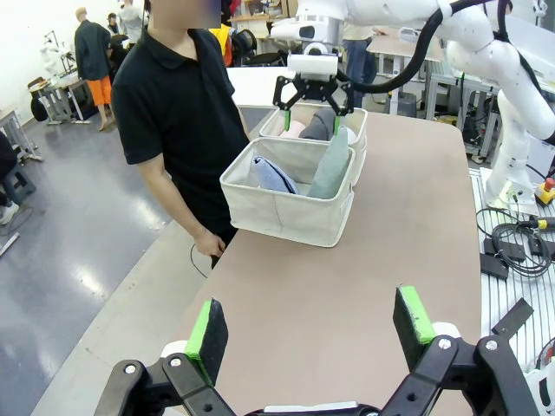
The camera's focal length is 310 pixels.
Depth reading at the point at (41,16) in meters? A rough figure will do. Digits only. 3.4
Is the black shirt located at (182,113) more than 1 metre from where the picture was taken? No.
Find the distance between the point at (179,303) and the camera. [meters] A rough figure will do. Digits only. 1.6
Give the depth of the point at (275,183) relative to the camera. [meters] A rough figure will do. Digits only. 0.7
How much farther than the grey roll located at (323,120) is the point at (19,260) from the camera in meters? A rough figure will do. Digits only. 1.1
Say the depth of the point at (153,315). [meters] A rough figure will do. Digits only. 1.6
